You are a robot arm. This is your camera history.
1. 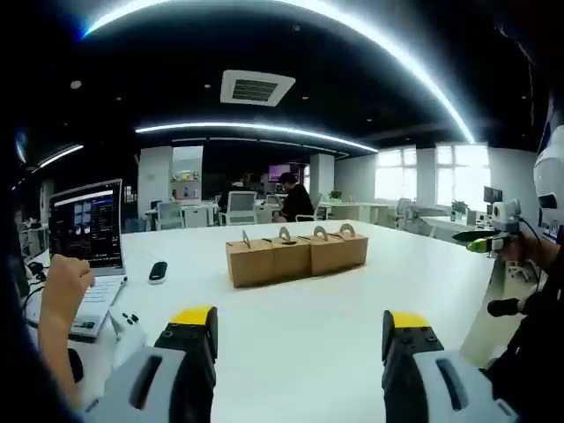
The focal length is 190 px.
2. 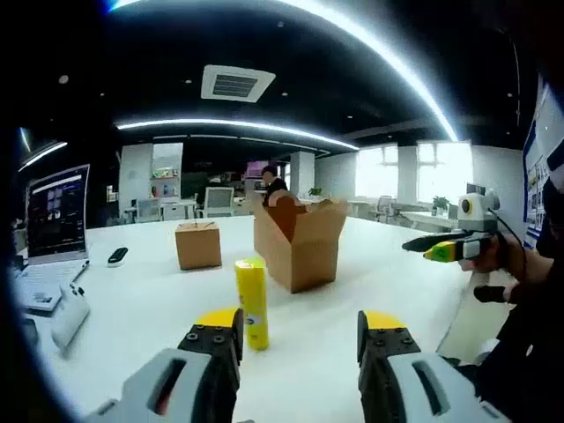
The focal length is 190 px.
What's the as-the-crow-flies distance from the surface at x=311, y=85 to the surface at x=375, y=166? about 3.455 m
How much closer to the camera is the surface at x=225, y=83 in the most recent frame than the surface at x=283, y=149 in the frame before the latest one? 3.814 m
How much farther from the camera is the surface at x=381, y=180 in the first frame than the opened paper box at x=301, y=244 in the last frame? 4.936 m
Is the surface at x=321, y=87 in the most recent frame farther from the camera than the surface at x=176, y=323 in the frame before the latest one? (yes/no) yes
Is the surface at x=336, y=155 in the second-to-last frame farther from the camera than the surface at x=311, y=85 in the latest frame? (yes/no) yes
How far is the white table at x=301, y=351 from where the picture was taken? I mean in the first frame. about 0.210 m
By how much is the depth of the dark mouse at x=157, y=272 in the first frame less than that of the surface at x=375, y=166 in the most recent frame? 4.517 m
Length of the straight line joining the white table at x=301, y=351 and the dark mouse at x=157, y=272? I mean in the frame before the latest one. about 0.397 m
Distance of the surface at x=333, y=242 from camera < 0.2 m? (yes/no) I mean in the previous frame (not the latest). no
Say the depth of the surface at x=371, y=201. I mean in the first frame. about 5.462 m
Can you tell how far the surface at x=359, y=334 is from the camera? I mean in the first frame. about 0.240 m
